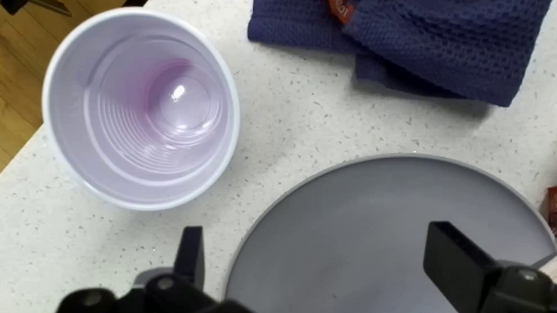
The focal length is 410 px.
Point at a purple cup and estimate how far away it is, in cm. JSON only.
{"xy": [140, 108], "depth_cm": 29.2}
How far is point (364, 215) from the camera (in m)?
0.316
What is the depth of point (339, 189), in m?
0.308
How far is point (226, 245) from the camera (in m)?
0.332
